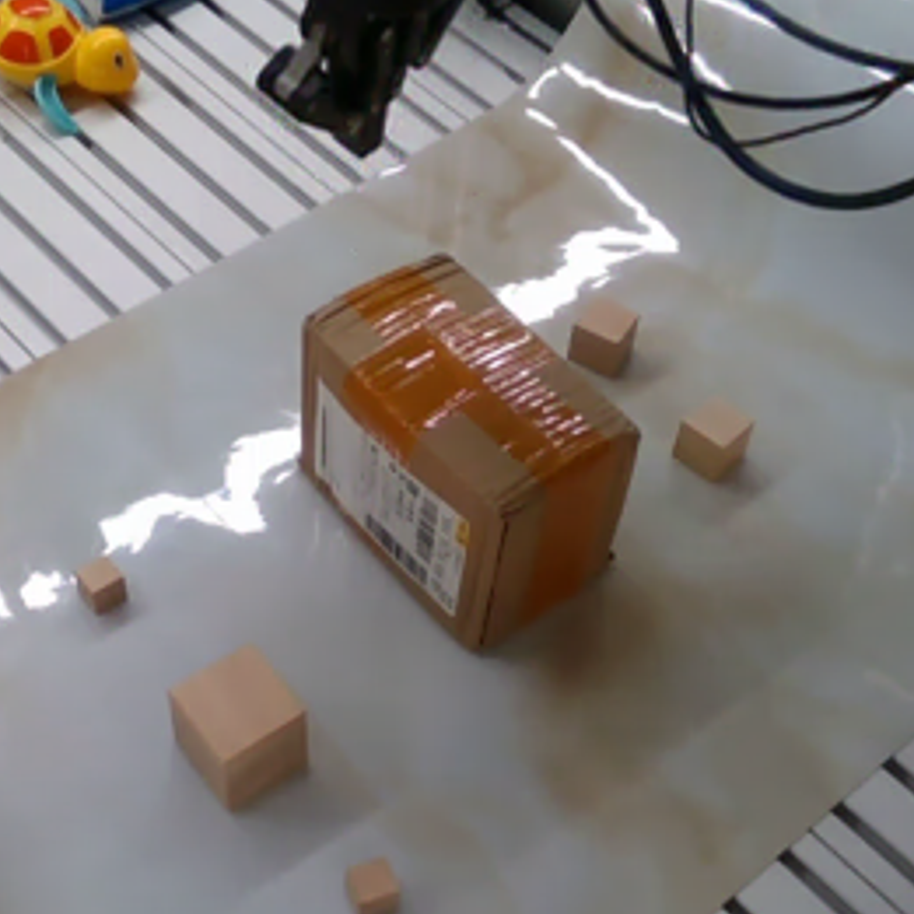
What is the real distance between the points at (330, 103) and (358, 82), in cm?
2.2
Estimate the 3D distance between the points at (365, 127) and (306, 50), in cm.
8.5
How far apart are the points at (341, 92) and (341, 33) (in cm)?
6.0
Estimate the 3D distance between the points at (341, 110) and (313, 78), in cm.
3.2
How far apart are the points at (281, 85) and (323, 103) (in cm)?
2.6
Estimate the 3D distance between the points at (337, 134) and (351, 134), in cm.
1.0
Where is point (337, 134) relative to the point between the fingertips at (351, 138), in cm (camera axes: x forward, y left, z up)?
-1.5, 0.7, -0.2
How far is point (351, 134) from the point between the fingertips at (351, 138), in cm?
2.3
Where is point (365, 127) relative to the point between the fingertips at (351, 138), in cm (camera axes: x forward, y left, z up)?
-2.7, -0.7, -0.2
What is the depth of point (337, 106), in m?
0.716
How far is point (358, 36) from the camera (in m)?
0.685
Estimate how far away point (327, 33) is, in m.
0.669
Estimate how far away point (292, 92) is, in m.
0.681
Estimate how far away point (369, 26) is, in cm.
68.3
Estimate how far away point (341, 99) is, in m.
0.728
